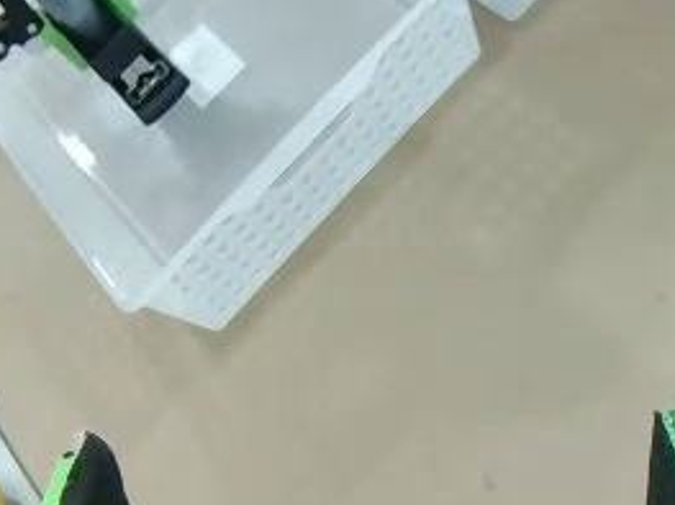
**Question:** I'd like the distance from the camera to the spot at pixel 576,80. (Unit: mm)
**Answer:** 438

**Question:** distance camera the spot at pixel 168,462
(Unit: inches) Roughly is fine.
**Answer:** 18

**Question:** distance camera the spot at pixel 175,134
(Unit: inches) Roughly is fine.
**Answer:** 20

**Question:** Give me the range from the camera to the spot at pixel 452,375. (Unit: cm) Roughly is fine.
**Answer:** 41

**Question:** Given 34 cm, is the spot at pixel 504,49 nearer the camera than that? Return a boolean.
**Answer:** false

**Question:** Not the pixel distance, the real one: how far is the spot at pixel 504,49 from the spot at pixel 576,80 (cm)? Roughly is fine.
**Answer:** 4

